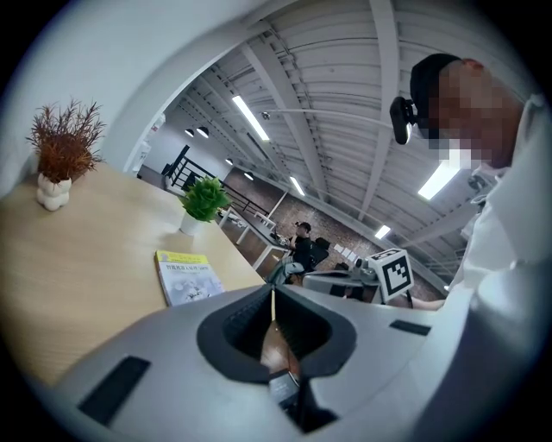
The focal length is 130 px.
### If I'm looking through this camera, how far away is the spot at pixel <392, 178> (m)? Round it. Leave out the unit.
1.99

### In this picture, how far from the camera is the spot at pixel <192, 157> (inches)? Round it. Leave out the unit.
167

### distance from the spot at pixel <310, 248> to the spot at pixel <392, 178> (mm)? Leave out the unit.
2127

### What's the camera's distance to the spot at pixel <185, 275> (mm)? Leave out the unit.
316

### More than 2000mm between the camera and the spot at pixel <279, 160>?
yep

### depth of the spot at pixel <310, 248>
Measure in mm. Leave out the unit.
2123

